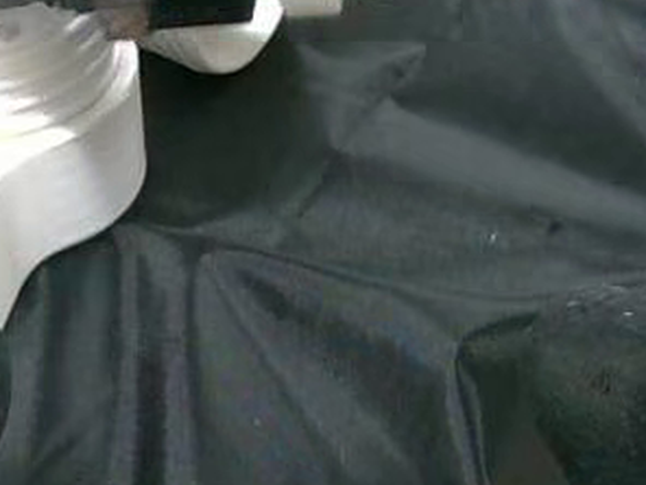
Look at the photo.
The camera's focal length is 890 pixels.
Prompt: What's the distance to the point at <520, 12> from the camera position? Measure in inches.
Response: 10.0 inches

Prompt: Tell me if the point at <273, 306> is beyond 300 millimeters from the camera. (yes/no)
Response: No

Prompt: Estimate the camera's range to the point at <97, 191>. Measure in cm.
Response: 18.4 centimeters

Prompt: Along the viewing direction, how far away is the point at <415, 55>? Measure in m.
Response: 0.243 meters

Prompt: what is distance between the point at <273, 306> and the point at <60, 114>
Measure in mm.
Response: 57 millimeters

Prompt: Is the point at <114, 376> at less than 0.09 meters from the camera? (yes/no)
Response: No

